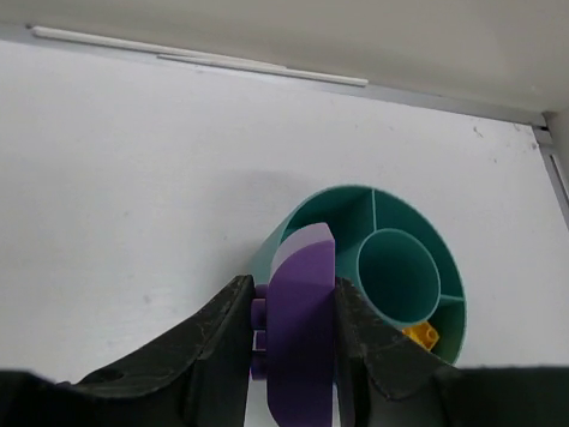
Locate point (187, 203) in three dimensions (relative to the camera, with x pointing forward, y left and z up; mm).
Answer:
(380, 77, 8)

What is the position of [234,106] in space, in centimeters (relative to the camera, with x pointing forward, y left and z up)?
(43.8, 4.5, 9.8)

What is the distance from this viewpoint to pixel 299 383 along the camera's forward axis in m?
0.130

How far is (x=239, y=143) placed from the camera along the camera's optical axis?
423mm

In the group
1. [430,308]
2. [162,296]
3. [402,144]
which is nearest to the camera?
[430,308]

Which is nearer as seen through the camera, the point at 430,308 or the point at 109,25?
the point at 430,308

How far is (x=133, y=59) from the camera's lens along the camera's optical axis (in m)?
0.418

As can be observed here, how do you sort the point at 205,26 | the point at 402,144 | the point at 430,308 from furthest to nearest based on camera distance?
the point at 402,144 > the point at 205,26 > the point at 430,308

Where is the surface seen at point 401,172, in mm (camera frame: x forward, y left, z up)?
(486, -122, 43)

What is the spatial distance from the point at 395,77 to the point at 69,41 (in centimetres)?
34.0

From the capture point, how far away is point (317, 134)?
462 mm

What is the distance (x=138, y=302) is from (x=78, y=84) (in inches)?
7.28

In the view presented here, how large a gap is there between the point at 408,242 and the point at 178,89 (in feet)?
0.810

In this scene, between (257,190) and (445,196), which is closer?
(257,190)

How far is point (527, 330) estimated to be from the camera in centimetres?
46.7

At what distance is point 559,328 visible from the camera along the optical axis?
0.488m

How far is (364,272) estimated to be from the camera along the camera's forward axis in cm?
33.8

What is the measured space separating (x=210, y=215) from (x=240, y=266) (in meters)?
0.049

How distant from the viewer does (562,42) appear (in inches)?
20.70

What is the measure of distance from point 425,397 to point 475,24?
0.524 metres

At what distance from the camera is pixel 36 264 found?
32.0 centimetres

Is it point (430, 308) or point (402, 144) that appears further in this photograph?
point (402, 144)

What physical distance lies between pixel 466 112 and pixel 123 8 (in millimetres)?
409
